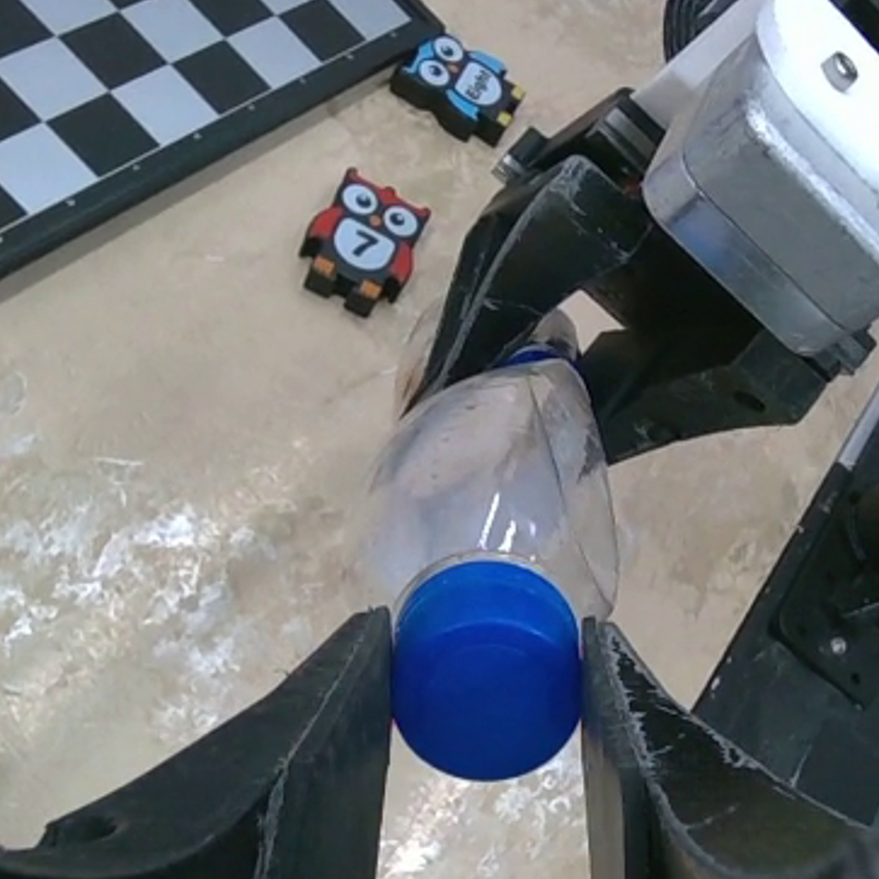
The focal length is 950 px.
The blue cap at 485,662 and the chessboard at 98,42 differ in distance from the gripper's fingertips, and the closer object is the blue cap.
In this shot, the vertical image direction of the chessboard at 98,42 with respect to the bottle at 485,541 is up.
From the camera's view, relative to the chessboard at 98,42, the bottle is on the right.
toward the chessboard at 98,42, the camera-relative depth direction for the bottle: farther
